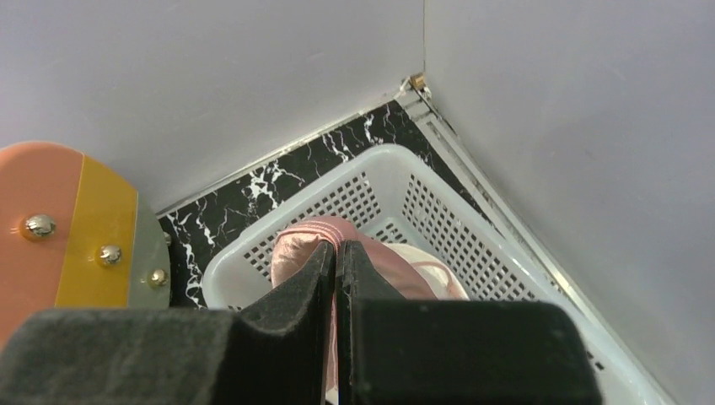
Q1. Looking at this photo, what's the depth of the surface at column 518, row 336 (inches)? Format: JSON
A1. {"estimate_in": 1.3}

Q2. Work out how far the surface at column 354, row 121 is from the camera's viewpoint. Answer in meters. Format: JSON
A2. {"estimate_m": 0.572}

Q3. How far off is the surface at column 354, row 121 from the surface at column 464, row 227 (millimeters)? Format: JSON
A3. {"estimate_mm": 277}

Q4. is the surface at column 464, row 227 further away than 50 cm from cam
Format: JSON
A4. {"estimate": false}

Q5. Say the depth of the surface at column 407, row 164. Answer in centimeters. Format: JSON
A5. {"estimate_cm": 39.9}

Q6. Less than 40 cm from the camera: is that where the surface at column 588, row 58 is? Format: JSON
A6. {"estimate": true}

